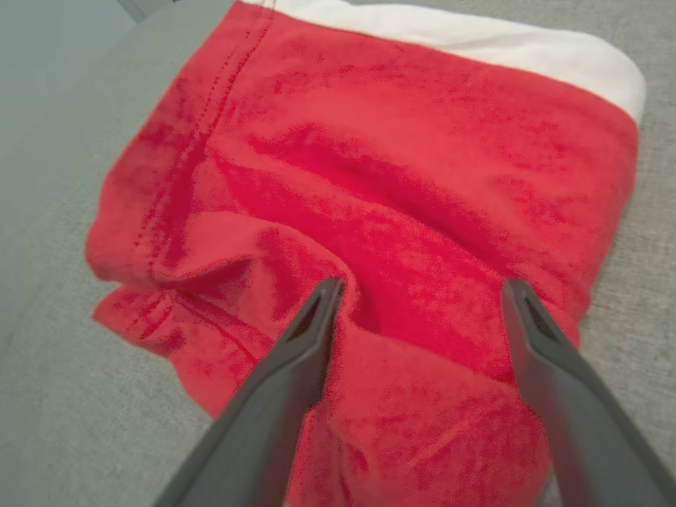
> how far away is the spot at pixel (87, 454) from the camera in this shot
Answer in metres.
0.193
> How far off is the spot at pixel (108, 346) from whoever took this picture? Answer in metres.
0.217
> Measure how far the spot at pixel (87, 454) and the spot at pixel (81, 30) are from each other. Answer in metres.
0.878
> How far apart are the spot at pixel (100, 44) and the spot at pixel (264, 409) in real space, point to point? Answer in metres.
0.974
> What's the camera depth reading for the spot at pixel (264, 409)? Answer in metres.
0.072
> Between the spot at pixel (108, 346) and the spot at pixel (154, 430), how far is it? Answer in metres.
0.063
